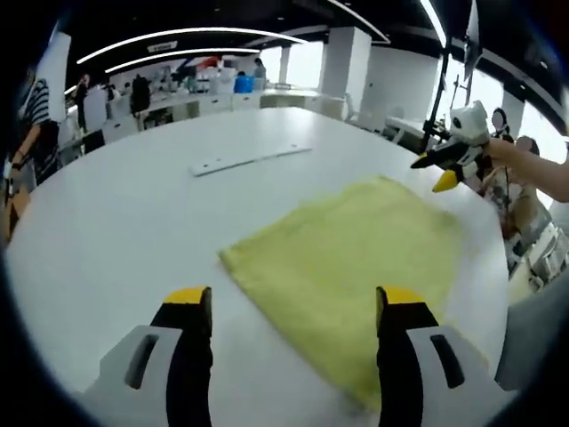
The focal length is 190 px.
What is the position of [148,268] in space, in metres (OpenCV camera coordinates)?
(-0.161, 0.064, 0.157)

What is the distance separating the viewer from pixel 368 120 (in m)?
3.086

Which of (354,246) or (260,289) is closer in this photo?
(260,289)

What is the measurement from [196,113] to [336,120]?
71.75 inches

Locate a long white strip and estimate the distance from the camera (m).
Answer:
(249, 158), 0.382 m

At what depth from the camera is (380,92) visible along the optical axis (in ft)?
11.230

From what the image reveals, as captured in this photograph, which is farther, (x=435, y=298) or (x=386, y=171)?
(x=386, y=171)

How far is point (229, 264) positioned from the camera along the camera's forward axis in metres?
0.181

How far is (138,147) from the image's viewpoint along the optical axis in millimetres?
433

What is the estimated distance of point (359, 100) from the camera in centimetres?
358.2

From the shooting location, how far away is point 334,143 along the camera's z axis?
52.8cm

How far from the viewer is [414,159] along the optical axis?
1.808 ft

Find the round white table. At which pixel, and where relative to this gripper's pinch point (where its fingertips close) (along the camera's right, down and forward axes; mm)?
(133, 213), offset (-243, -45, 91)

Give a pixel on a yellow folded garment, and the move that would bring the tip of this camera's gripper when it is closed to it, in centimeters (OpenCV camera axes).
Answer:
(356, 258), offset (7.4, 0.3, 7.4)

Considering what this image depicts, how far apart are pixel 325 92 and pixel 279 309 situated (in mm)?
4474

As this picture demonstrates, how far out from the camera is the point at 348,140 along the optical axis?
0.572 metres

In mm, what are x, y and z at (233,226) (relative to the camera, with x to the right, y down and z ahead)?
(-74, 20, 227)

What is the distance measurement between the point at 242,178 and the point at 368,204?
8.53 inches

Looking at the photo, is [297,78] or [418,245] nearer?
[418,245]

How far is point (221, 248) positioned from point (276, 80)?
6.068m
